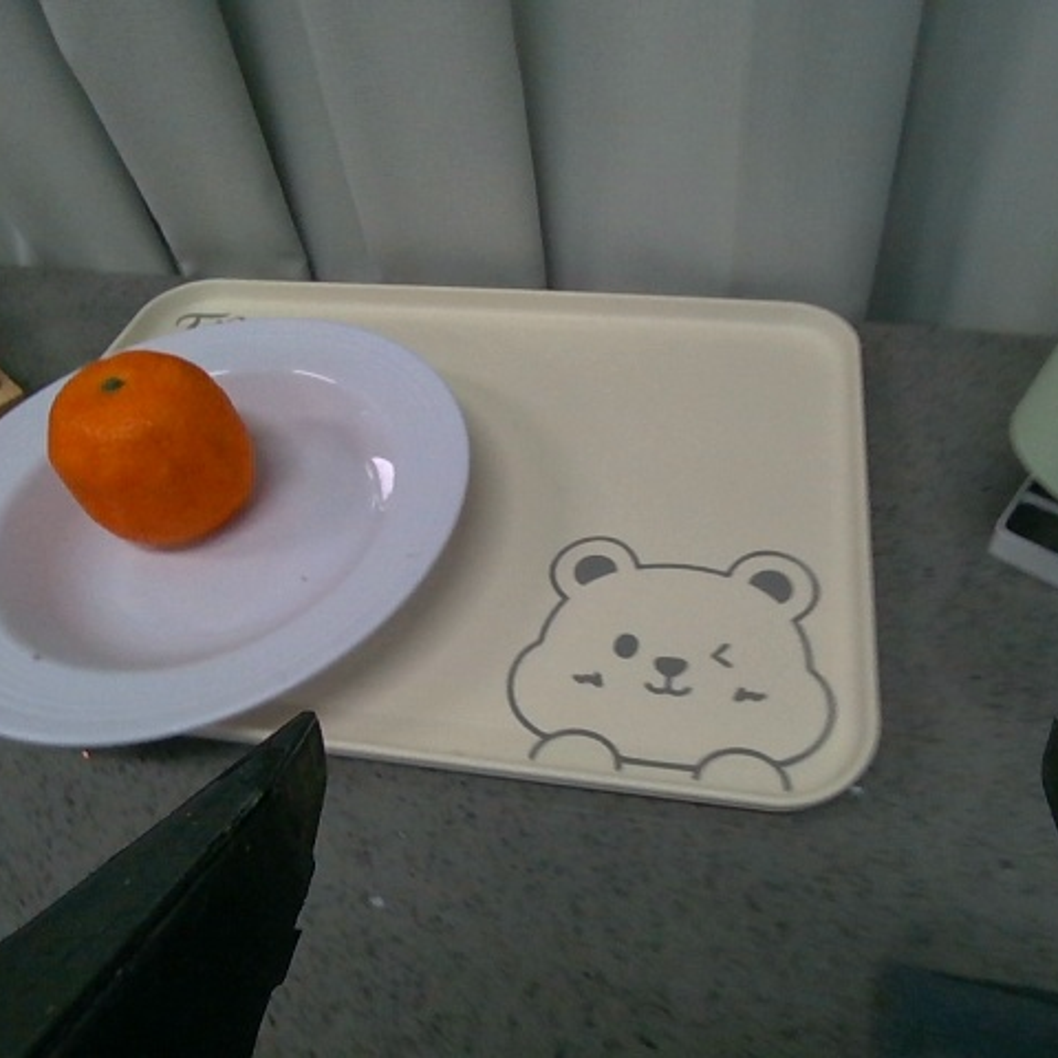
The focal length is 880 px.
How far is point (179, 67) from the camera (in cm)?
40.5
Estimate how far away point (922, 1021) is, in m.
0.230
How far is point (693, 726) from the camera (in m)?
0.302
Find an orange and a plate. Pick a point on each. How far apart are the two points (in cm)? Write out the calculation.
Orange: pixel (148, 439), depth ≈ 32.4 cm
Plate: pixel (47, 629), depth ≈ 33.3 cm
Gap across the image ≈ 8.4 cm
Depth gap = 33.3 − 32.4 = 0.9 cm
Distance = √(gap across the image² + depth gap²) = √(8.4² + 0.9²) = 8.4 cm
